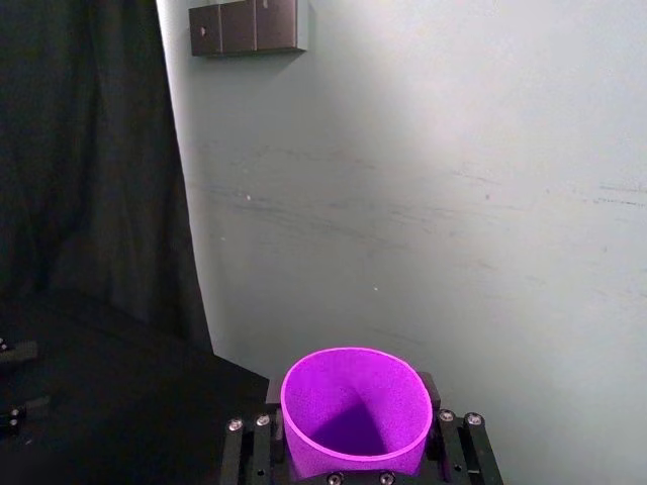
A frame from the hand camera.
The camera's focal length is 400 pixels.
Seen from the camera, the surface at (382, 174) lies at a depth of 71.4 centimetres.
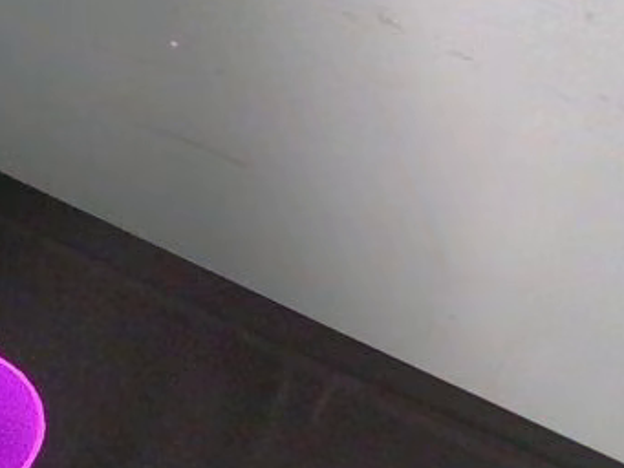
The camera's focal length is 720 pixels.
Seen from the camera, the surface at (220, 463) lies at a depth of 31.3 centimetres.
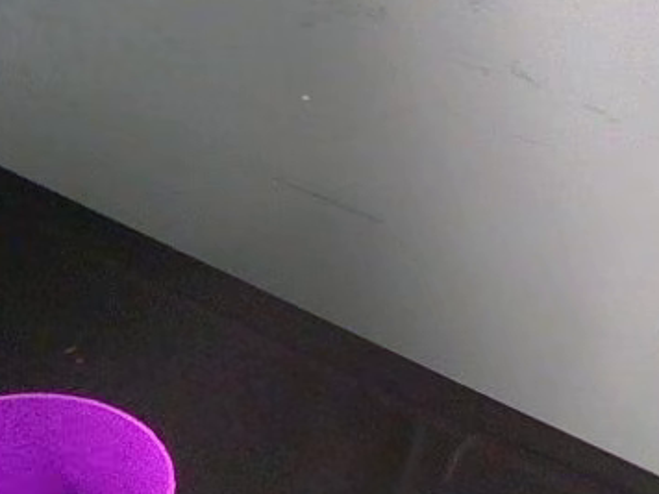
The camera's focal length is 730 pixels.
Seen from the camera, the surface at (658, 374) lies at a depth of 66.7 centimetres.
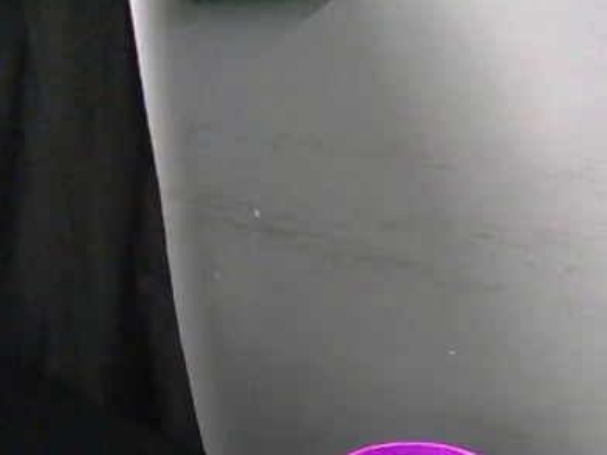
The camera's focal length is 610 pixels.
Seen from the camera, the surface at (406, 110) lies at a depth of 73.5 centimetres.
